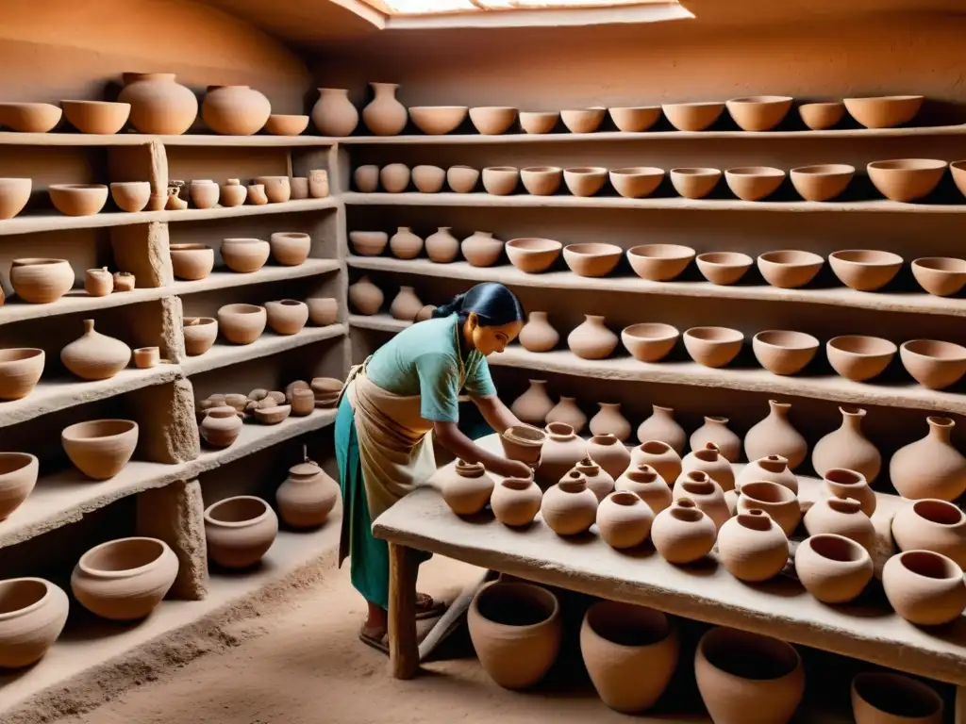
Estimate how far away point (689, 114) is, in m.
3.77
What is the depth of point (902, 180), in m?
3.38
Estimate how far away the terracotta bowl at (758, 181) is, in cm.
369.5
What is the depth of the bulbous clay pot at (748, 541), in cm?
259.2
